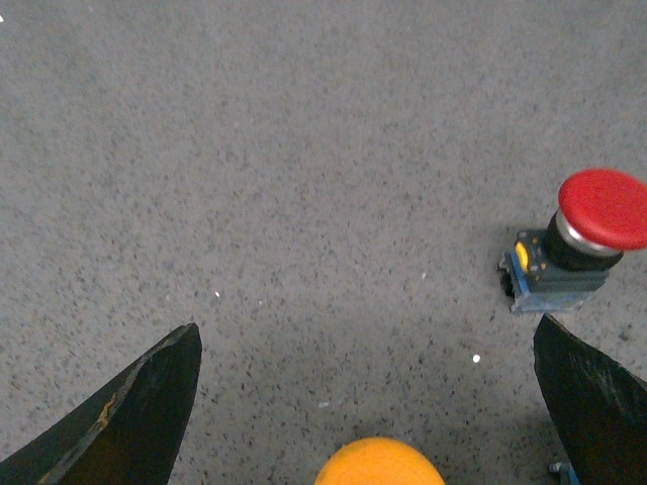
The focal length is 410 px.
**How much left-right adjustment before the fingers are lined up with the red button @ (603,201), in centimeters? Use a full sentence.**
The sideways correction needed to align the end effector with the red button @ (603,201) is 9.9 centimeters right.

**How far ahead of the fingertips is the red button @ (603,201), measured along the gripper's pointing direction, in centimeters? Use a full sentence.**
Depth-wise, along the approach, the red button @ (603,201) lies in front of the fingers by 6.4 centimeters.

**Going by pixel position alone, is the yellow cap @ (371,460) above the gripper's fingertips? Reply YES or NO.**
NO.

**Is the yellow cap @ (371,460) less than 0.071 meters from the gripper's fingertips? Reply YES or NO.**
YES

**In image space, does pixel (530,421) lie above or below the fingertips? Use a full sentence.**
In the picture, pixel (530,421) is below the fingertips.

